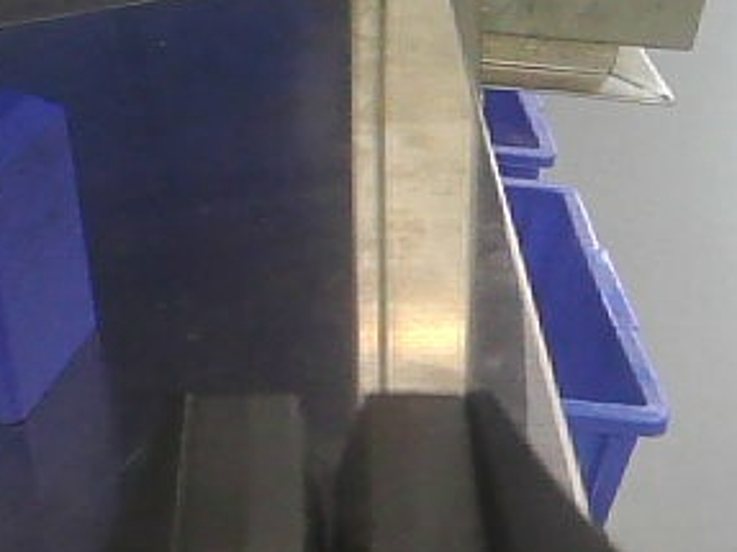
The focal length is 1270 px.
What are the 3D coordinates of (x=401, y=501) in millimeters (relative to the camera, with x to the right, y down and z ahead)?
(3, 17, 100)

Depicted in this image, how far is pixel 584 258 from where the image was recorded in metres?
1.107

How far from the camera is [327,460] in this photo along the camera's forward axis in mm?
321

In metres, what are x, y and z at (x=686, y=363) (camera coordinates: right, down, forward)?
(0.384, 0.103, 1.575)

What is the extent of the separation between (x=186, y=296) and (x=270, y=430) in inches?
10.64

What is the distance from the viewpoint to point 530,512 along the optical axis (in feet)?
0.319

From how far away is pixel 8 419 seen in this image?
326mm

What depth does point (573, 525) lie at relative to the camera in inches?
3.79

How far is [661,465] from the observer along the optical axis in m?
1.427

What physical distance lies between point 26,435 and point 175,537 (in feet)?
0.791

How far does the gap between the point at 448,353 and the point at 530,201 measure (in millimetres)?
875

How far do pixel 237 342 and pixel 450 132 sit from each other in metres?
0.142

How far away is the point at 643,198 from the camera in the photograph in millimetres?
1898

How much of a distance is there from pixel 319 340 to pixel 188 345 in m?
0.036

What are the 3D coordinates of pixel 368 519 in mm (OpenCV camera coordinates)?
(0, 18, 98)

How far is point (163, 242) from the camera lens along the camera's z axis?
1.307 feet

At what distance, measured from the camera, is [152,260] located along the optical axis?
1.279 ft
